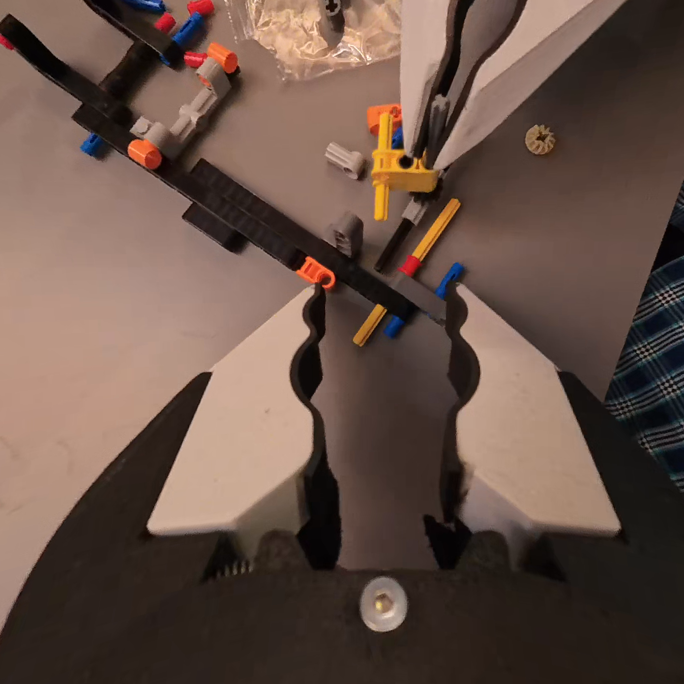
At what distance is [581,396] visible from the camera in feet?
0.262

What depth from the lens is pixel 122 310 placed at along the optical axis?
164 millimetres

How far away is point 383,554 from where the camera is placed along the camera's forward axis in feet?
0.508

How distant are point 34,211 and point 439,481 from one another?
19.0 centimetres

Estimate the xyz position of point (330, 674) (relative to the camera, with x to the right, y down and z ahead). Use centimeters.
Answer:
(-0.1, 3.6, 4.5)

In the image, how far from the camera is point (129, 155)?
0.519 ft

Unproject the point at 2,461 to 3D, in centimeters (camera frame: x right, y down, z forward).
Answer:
(-12.2, 4.3, 16.3)

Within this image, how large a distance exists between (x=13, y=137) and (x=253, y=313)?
0.116 metres

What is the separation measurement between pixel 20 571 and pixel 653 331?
10.93 inches

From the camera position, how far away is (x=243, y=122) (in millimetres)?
167

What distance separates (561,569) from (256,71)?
19.6 cm

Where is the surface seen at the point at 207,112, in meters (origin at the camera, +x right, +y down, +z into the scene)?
(-0.052, -0.093, 0.164)

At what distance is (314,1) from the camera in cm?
16.6

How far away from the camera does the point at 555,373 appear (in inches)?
3.41

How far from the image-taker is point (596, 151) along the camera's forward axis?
0.524 feet

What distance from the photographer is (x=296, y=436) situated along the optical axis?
78mm

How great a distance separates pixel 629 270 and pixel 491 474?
0.469 ft

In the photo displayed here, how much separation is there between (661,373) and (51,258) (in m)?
0.262
